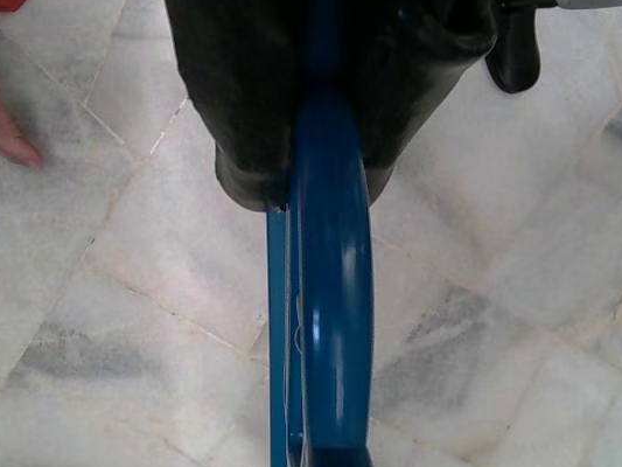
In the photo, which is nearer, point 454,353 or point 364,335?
point 364,335

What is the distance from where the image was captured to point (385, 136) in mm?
72

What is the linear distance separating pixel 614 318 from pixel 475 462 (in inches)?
12.18

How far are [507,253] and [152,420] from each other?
1.872 ft

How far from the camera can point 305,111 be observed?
65 millimetres

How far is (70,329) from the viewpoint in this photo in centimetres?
62.1

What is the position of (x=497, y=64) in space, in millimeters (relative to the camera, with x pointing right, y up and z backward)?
(250, 226, -624)

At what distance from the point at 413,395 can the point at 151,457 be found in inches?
15.74

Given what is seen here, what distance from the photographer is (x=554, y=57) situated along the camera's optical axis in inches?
25.23

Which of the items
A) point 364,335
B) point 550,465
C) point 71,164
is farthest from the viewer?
point 550,465

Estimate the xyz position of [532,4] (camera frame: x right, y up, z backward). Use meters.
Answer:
(0.285, 0.295, -0.597)

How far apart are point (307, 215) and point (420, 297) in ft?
2.09

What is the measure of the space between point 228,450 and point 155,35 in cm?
59.0

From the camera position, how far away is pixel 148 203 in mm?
612

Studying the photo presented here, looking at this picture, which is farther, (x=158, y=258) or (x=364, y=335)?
(x=158, y=258)

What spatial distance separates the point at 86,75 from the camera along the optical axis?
589mm

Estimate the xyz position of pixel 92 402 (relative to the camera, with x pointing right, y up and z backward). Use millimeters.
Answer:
(-313, -242, -636)

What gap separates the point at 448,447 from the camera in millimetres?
707

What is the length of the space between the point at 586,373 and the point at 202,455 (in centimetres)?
60.2

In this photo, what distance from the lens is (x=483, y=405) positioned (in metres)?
0.70

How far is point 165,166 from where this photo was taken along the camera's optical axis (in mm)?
608

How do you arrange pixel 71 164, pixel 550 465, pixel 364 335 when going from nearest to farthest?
pixel 364 335 → pixel 71 164 → pixel 550 465
